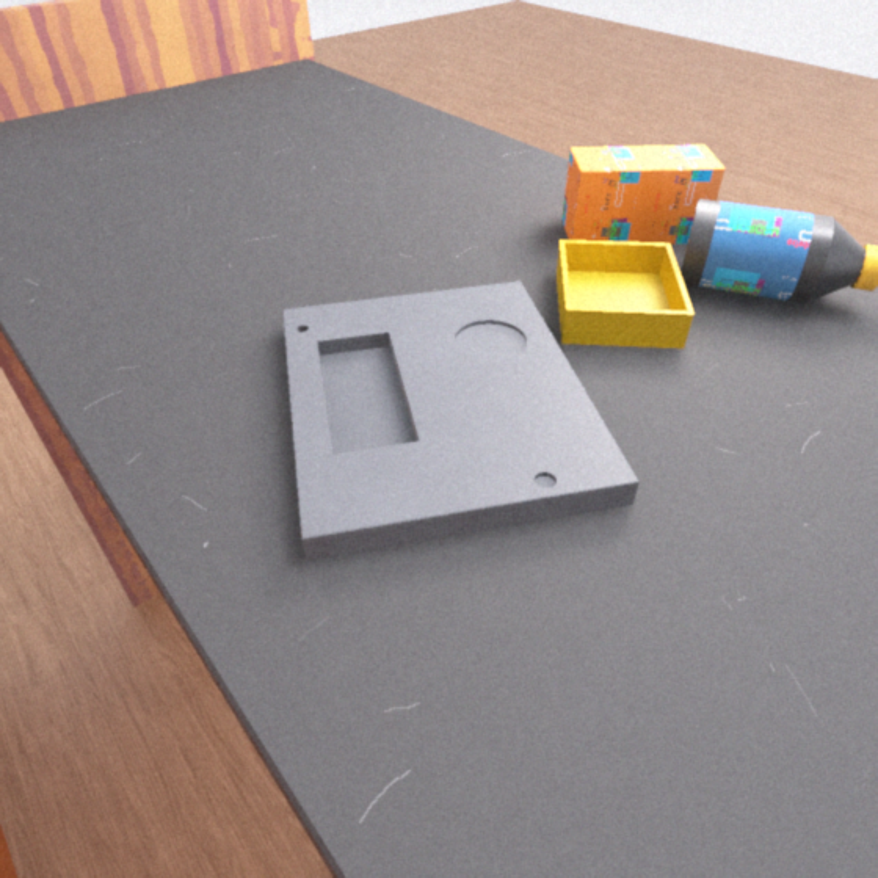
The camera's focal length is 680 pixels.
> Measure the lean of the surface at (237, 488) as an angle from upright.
90 deg.
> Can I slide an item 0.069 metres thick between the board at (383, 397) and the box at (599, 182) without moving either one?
Yes.
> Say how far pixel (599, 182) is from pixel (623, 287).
0.090 metres.
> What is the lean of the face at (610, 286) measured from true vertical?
90 deg.
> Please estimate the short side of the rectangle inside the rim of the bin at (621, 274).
0.076 metres.
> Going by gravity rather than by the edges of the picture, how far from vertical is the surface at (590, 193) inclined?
0 deg.
